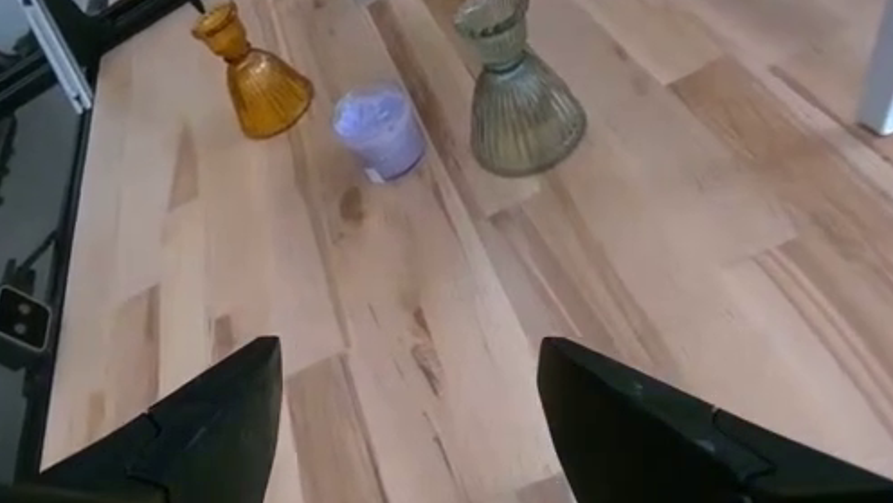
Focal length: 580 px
Move the end effector until it points at the white stand at x=892, y=110 — how far in each direction, sideways and vertical? I need it in mm.
right: 223, up: 28
What distance along the pointing axis separates the jaws from the white stand at x=892, y=110? I need it in mm. Digits only.
169
